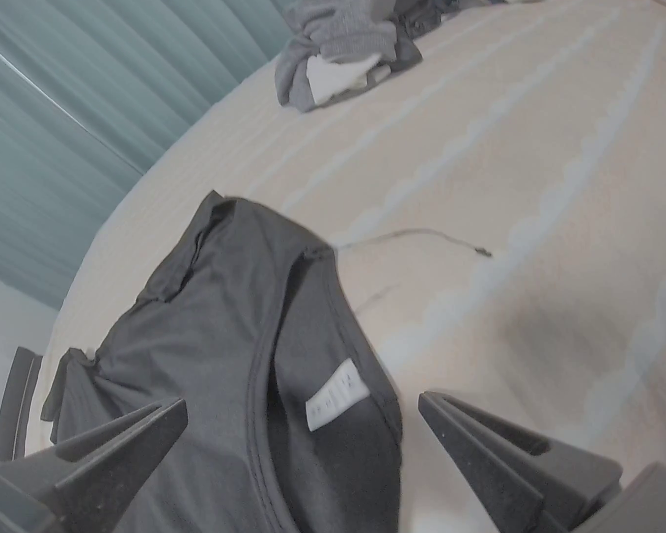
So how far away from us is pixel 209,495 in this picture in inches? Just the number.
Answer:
3.9
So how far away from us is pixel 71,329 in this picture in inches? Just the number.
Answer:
16.4
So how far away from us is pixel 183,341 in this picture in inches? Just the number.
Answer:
7.1
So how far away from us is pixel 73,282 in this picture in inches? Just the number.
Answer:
29.8
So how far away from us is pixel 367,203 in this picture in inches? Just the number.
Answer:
6.7
